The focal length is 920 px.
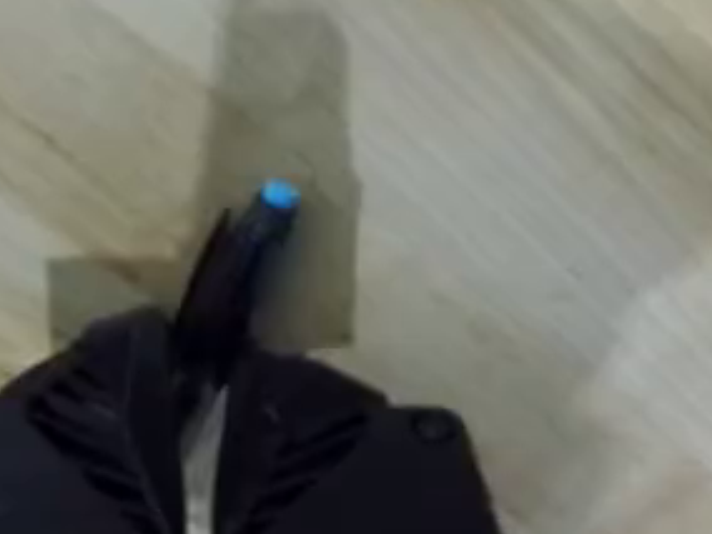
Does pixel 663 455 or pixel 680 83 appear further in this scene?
pixel 663 455

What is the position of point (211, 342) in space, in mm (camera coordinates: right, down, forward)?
(-32, 17, 201)

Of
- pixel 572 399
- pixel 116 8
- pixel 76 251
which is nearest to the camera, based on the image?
pixel 116 8

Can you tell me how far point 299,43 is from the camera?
0.590ft

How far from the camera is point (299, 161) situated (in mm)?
190

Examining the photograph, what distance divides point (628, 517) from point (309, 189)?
0.12m

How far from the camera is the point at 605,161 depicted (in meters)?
0.20

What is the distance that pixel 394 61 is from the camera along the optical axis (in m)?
0.18

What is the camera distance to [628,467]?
0.777 feet

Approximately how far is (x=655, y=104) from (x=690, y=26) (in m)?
0.02

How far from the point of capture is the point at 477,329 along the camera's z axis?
0.21m

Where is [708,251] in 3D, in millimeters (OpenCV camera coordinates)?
(74, -3, 213)

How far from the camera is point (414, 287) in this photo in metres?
0.21

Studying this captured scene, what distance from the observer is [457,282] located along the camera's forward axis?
0.681 ft

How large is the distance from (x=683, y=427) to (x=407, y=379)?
0.222ft

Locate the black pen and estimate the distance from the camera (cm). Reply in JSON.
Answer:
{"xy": [231, 277], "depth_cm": 20.2}

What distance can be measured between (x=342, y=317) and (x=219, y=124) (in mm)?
52

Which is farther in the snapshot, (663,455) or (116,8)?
(663,455)
